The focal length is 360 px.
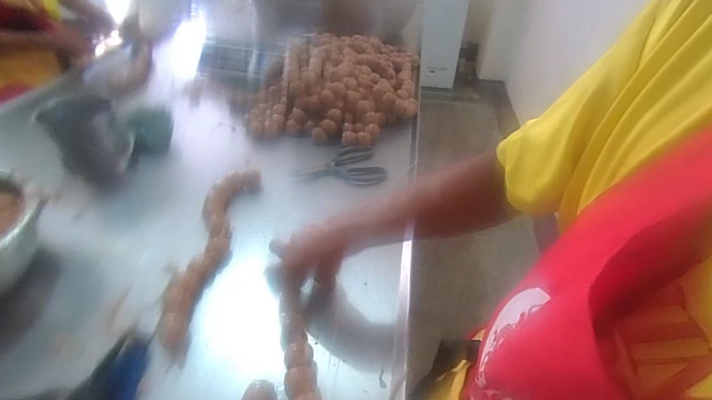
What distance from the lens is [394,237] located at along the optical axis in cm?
42.8

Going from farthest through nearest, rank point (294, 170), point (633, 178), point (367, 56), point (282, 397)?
point (367, 56), point (294, 170), point (282, 397), point (633, 178)

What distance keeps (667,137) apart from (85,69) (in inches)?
54.62

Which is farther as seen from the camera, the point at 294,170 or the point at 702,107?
the point at 294,170

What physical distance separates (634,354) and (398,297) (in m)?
0.39

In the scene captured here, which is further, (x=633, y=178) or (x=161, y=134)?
(x=161, y=134)

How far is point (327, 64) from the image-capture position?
84.8 cm

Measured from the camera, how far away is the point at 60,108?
0.66m

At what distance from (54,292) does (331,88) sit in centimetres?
62.2

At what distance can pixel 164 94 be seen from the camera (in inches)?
48.49

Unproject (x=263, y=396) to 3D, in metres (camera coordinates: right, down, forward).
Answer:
(-0.104, 0.221, 0.400)

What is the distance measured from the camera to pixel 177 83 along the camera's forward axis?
1.26 metres

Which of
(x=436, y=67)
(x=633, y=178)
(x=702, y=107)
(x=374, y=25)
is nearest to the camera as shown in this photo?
(x=702, y=107)

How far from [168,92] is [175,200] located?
27.71 inches

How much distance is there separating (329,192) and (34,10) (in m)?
0.99

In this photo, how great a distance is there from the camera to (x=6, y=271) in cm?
52.3

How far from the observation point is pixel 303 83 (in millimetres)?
822

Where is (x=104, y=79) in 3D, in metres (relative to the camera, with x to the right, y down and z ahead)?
(-0.794, -0.380, 1.123)

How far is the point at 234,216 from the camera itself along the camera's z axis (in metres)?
0.63

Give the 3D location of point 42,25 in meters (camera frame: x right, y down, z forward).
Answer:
(-0.862, -0.480, 0.981)

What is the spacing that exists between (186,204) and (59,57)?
0.74m

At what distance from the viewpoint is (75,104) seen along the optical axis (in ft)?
2.25

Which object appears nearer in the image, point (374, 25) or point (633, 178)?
point (633, 178)
